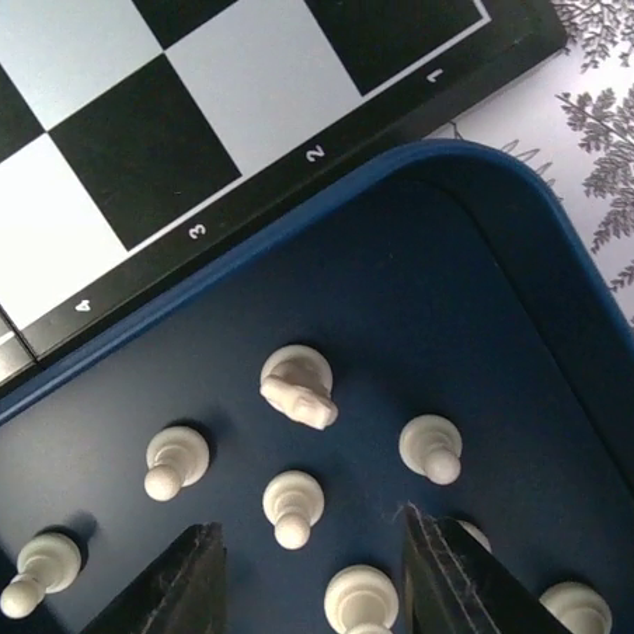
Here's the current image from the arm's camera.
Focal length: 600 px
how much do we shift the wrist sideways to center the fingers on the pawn Left 1.0cm.
